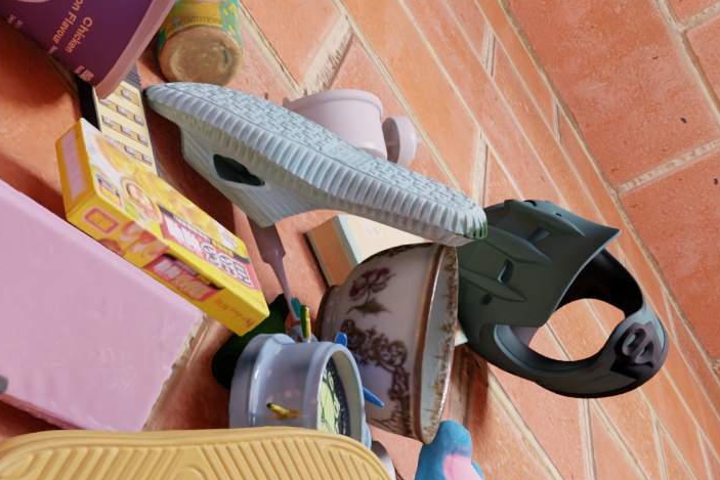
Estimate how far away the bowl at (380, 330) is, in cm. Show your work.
Opposite edges: (422, 242), (422, 443)
Physical size ≈ 15.8 cm
Size in the image = 443 − 242 = 201 px
Focal length ≈ 940 px
Depth = focal length × physical size / size in the image = 940 × 15.8 / 201 = 73.9 cm
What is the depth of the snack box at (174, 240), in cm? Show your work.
Opposite edges: (56, 155), (267, 316)
Physical size ≈ 16.1 cm
Size in the image = √((267 − 56)² + (316 − 155)²) = 265 px
Depth = focal length × physical size / size in the image = 940 × 16.1 / 265 = 57.1 cm
